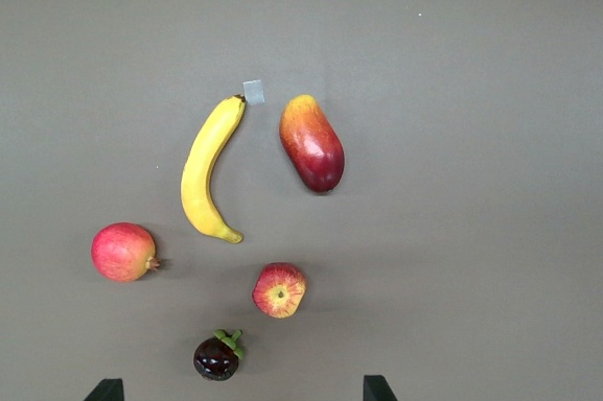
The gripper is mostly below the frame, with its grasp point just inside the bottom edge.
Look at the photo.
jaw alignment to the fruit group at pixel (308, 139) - right by 53 millimetres; up by 145 millimetres
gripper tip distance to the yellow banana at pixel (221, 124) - 394 millimetres
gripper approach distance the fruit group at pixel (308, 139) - 328 millimetres
